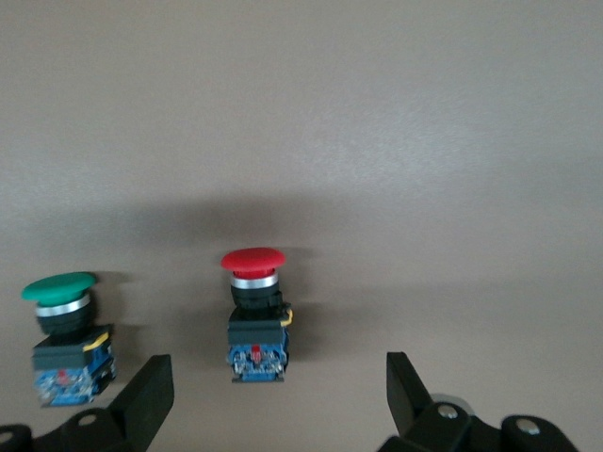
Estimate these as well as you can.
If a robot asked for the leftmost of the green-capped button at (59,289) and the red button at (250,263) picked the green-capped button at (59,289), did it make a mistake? no
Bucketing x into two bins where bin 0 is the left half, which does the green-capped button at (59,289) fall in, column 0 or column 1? column 0
